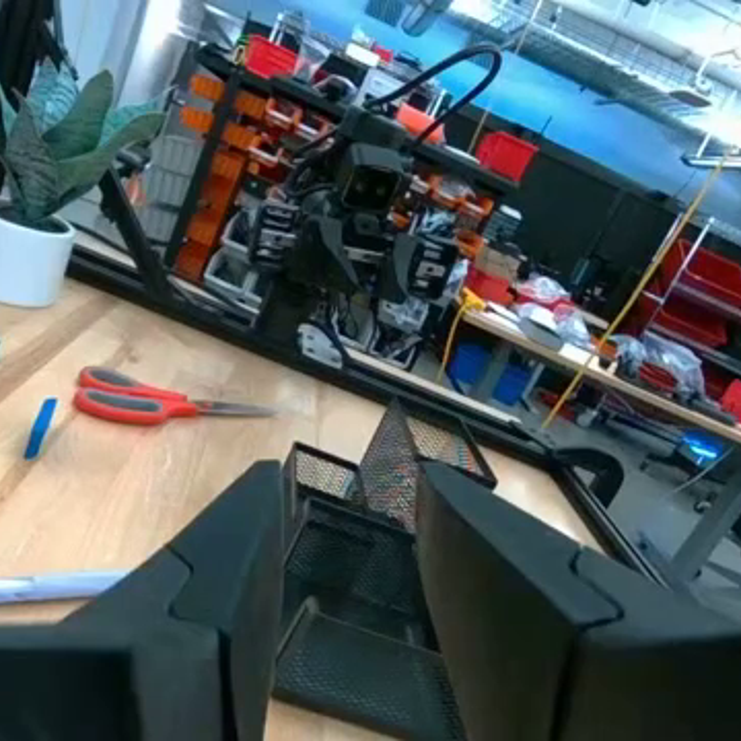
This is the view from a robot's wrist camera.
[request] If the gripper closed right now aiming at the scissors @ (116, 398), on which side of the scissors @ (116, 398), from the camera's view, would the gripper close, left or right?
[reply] right
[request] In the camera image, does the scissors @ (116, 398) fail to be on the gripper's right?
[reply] yes
